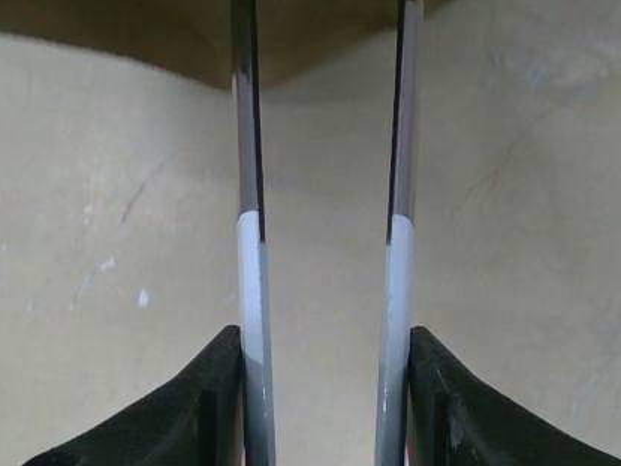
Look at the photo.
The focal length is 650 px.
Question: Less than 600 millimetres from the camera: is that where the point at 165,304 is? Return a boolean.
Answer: true

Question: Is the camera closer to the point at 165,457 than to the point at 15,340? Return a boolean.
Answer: true

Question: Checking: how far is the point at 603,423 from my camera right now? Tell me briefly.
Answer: 254 millimetres from the camera.

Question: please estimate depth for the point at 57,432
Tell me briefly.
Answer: 288 millimetres, roughly.

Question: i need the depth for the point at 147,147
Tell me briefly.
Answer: Depth: 280 millimetres.

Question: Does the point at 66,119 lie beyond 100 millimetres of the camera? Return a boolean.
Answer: true

